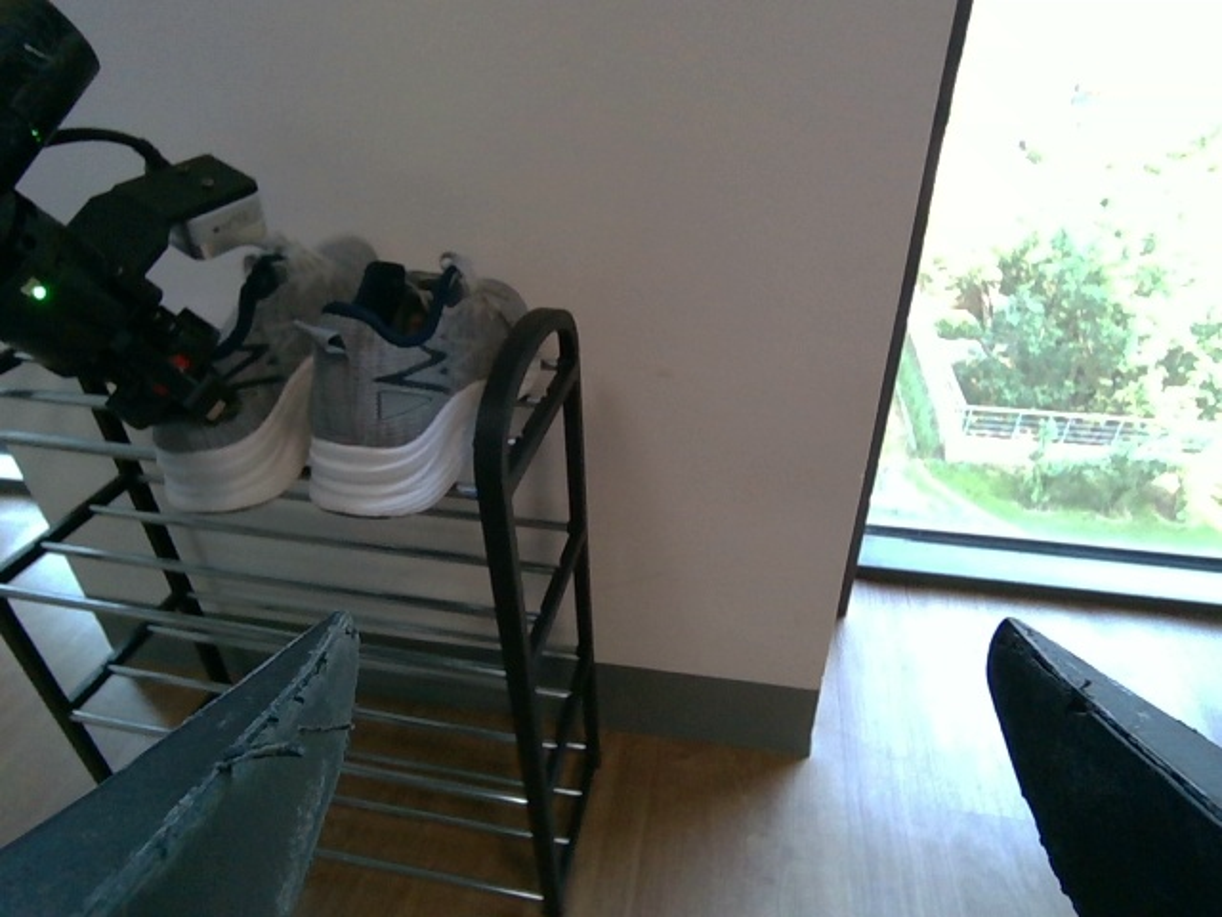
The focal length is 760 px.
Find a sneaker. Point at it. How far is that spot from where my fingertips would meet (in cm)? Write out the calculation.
Where the fingertips would meet: pixel (670, 638), depth ~ 10.0 cm
Sneaker: pixel (235, 463), depth ~ 39.9 cm
Forward = object depth - fingertip depth = 39.9 - 10.0 = 29.9 cm
Right of the fingertips ~ -20.6 cm
Down from the fingertips ~ -2.5 cm
Distance = sqrt(forward**2 + right**2 + down**2) = sqrt(29.9**2 + (-20.6)**2 + (-2.5)**2) = 36.4 cm
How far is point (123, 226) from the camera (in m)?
0.334
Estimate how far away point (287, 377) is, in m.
0.407
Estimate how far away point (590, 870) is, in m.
0.779
